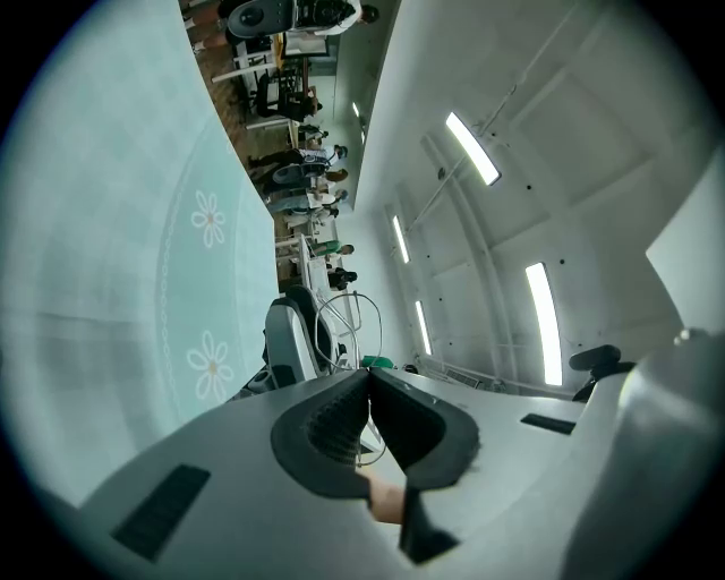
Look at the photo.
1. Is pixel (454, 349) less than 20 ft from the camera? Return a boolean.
true
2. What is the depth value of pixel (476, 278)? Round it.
Its depth is about 9 ft.
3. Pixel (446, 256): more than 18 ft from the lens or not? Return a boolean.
false
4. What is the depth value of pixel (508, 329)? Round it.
It's 7 ft away.
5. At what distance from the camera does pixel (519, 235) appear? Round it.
About 6 ft from the camera.
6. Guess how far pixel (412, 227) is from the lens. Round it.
Estimated at 13 ft.
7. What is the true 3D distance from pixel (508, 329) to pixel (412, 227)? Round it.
10 ft or so.
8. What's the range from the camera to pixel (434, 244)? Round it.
Around 12 ft.
